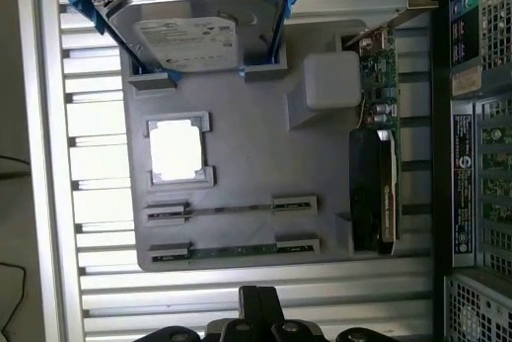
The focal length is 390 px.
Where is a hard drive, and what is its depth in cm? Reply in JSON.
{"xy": [190, 33], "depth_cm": 24.0}
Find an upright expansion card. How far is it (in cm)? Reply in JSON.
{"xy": [376, 166], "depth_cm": 27.1}
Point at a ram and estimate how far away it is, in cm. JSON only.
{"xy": [229, 251], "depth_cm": 34.2}
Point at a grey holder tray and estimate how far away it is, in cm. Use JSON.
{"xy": [239, 128], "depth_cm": 34.0}
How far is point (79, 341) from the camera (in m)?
0.363
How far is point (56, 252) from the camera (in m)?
0.366
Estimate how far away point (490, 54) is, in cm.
27.4
